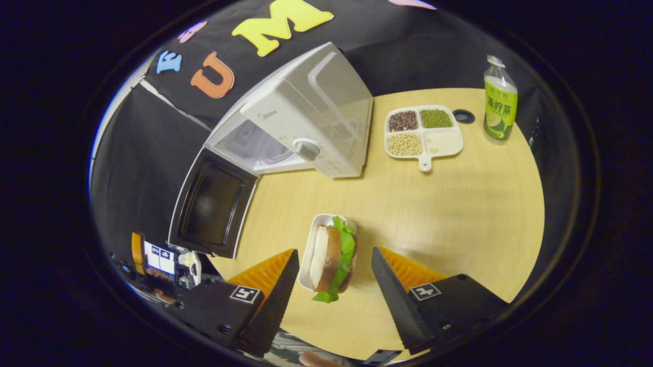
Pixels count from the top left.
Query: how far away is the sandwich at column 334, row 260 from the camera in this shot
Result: Estimated at 15.1 centimetres.
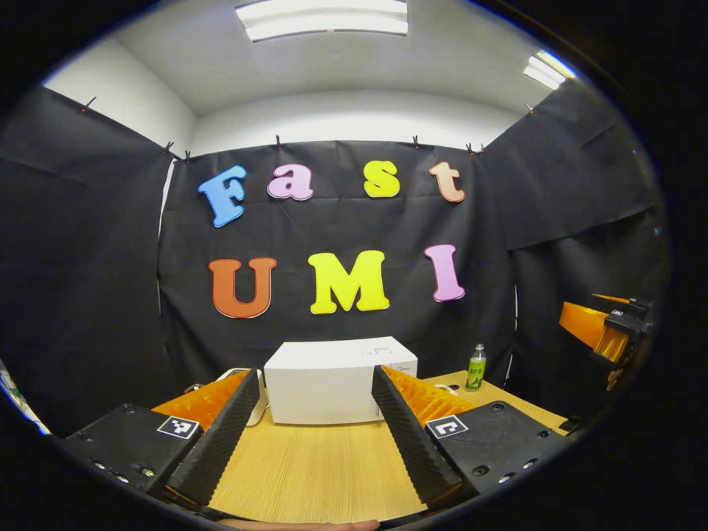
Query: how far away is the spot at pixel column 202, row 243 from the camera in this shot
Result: Estimated at 95.2 centimetres.
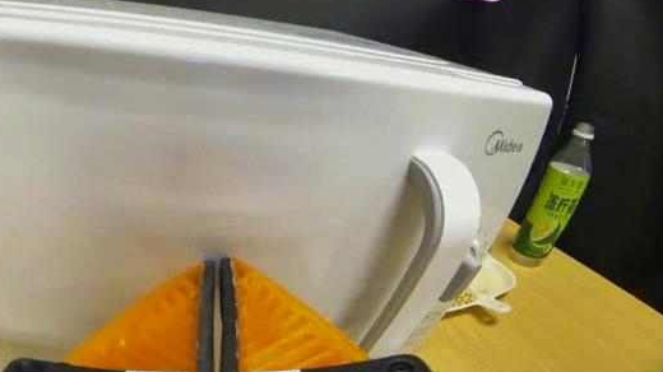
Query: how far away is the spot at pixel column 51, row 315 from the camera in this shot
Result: Estimated at 13.1 centimetres.
